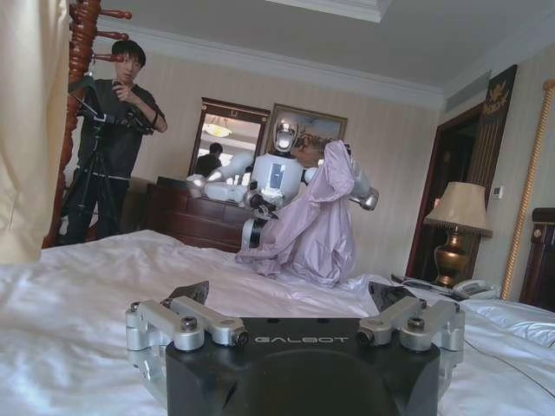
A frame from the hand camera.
- Determine the distance from the surface at (223,106) to the surface at (460,16). No need to be exact.
- Estimated: 2.3 metres.
- How far do you reckon the surface at (411,56) is from the surface at (355,151)? No need to be exact.
- Roughly 1.1 metres.
- Is distance camera to the surface at (246,122) smaller than 1.6 metres? Write 1 for yes and 0 for no.
- 0
